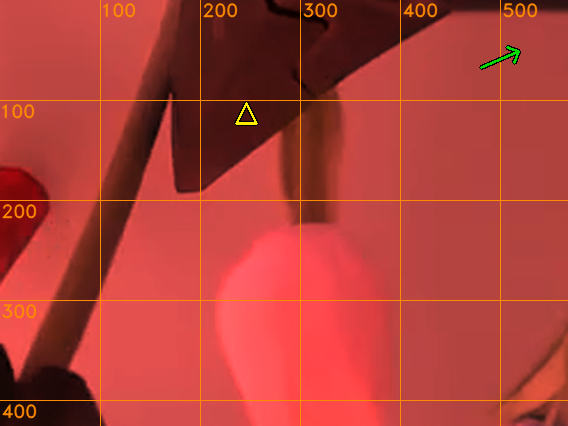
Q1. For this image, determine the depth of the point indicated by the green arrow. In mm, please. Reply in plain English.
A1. The point indicated by the green arrow has a depth from the camera of 413 mm.

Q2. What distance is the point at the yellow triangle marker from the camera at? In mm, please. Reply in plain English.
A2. The estimated depth of the point at the yellow triangle marker from the camera is 81 mm.

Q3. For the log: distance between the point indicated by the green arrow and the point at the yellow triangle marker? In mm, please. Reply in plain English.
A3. distance from the point indicated by the green arrow to the point at the yellow triangle marker is roughly 360 mm

